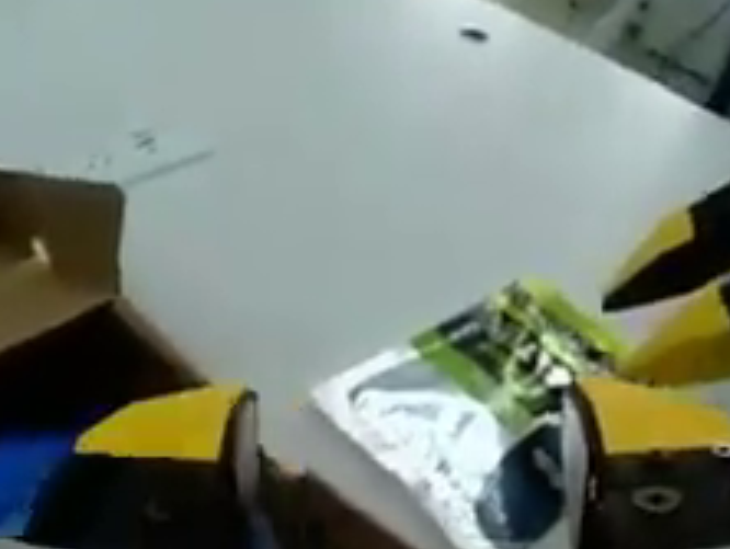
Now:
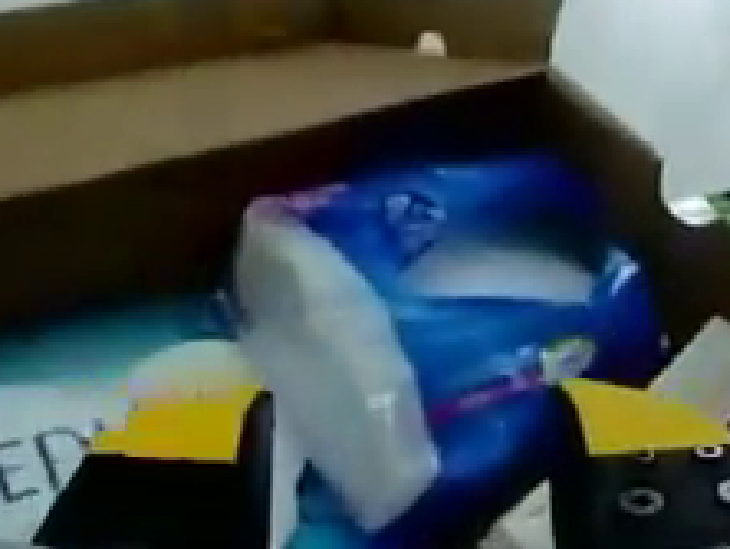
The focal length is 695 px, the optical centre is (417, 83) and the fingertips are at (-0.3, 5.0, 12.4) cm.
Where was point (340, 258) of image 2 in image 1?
out of view
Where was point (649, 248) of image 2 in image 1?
[261, 490]
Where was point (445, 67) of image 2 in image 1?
[42, 295]
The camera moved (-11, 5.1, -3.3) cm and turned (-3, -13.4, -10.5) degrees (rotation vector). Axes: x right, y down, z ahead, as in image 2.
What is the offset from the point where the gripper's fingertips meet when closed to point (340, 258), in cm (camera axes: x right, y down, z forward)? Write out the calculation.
Match in image 1: out of view, so can't triangulate
Depth by eye ≈ 18.3 cm
Right of the camera = (x - centre x) · depth / focal length = (340 - 417) · 18.3 / 695 = -2.0 cm
Down from the camera = (y - centre y) · depth / focal length = (258 - 83) · 18.3 / 695 = 4.6 cm
From the fingertips = (right, down, depth) - fingertips = (-2.0, 4.6, 18.3) - (-0.3, 5.0, 12.4) = (-1.7, -0.4, 5.9) cm
Would the fingertips close on that exact spot? no
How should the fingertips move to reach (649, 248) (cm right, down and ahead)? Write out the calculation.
Match in image 1: (261, 490)
Lens distortion: too large to triangulate
Depth by eye ≈ 23.8 cm
Right of the camera ≈ 8.5 cm
Down from the camera ≈ 6.0 cm
From the fingertips = (right, down, depth) - fingertips = (8.5, 6.0, 23.8) - (-0.3, 5.0, 12.4) = (8.8, 1.0, 11.4) cm
Would the fingertips close on that exact spot? no
